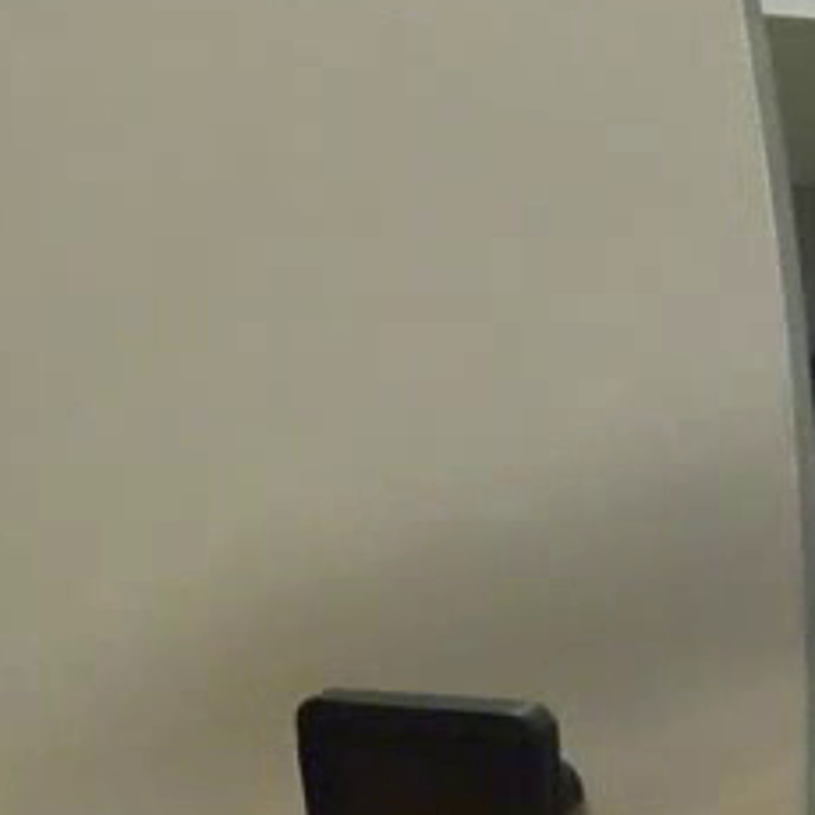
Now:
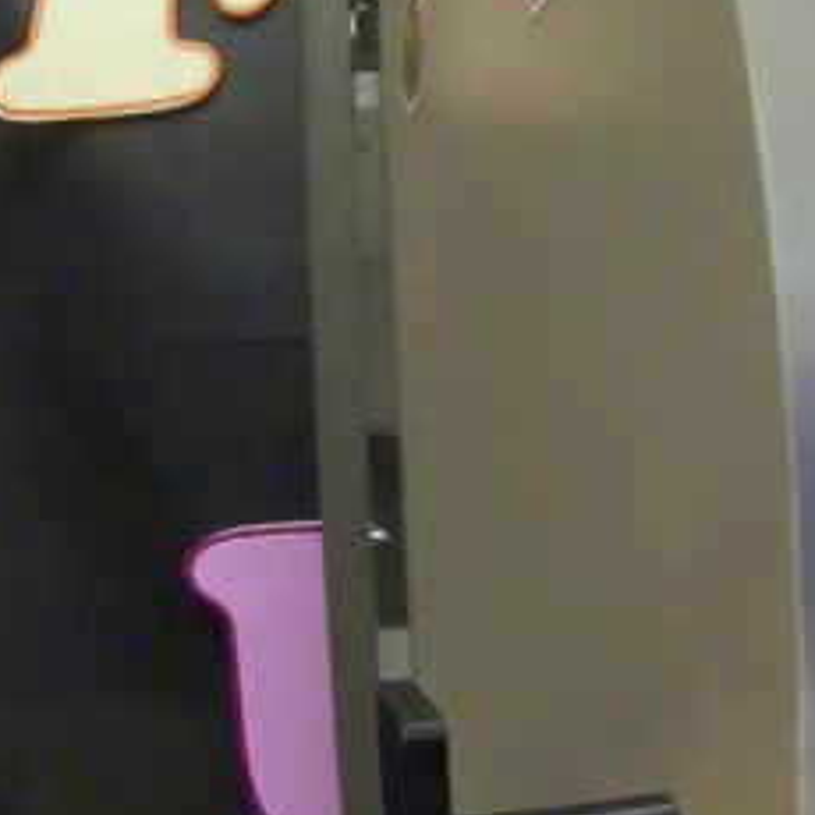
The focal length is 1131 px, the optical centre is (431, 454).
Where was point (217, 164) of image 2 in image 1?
out of view
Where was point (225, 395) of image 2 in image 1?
out of view
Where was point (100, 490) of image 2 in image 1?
out of view
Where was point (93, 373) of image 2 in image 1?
out of view
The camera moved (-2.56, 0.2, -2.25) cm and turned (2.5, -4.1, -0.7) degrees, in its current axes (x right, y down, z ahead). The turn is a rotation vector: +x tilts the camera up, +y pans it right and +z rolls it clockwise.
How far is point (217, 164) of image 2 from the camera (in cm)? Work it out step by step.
Match in image 1: out of view, so can't triangulate
Depth by eye ≈ 69.0 cm
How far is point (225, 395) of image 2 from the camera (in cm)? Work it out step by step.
Match in image 1: out of view, so can't triangulate
Depth by eye ≈ 69.4 cm
